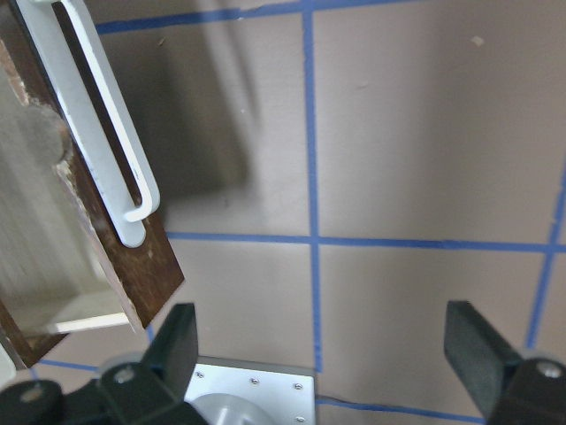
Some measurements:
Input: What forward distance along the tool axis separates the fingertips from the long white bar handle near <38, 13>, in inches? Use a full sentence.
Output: The gripper's remaining advance to be level with the long white bar handle near <38, 13> is 5.3in.
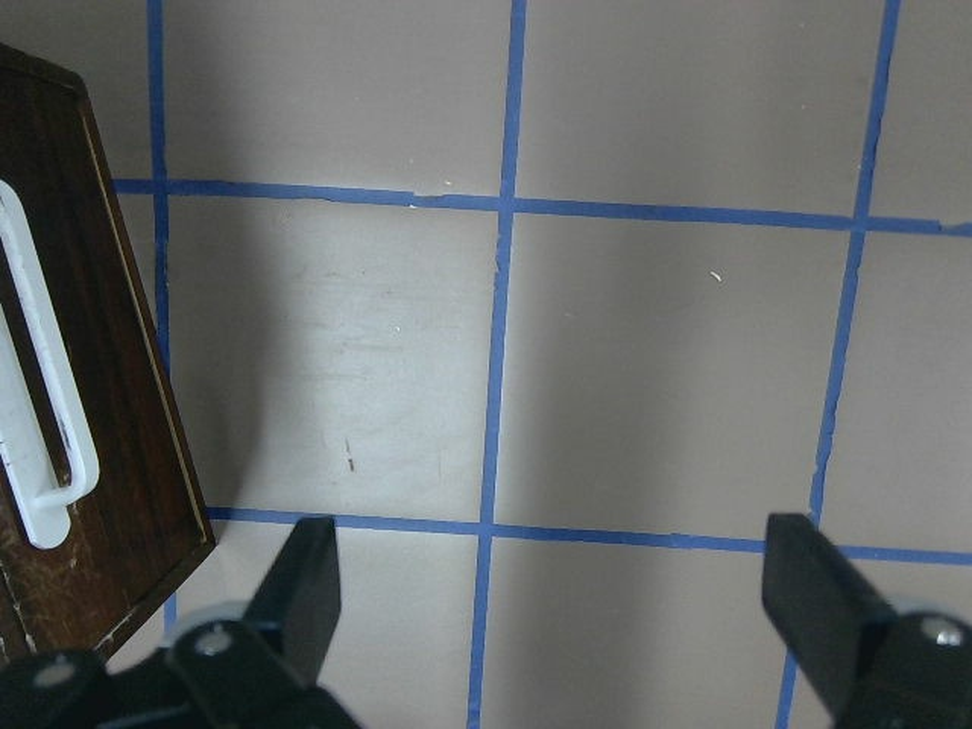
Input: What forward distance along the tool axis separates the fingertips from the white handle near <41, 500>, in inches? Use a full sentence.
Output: The gripper's remaining advance to be level with the white handle near <41, 500> is 6.7in.
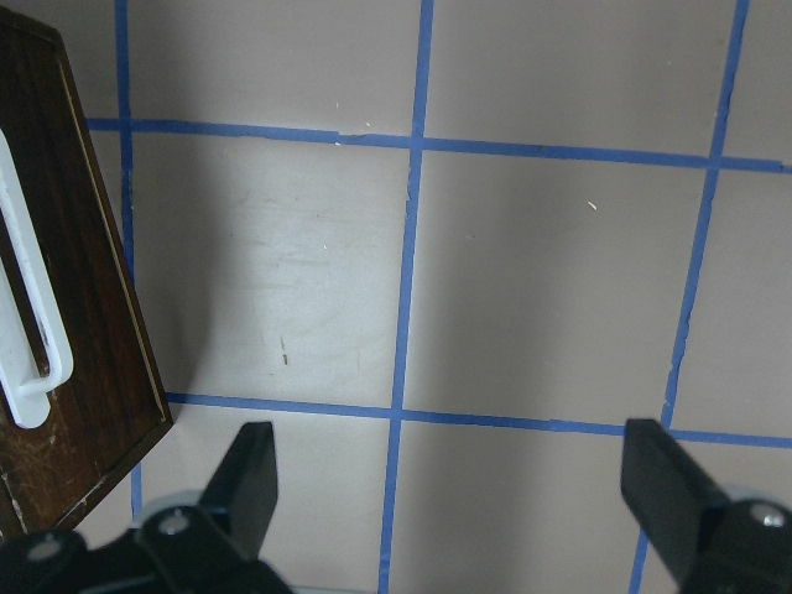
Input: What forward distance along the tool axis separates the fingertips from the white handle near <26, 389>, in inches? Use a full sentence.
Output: The gripper's remaining advance to be level with the white handle near <26, 389> is 6.6in.
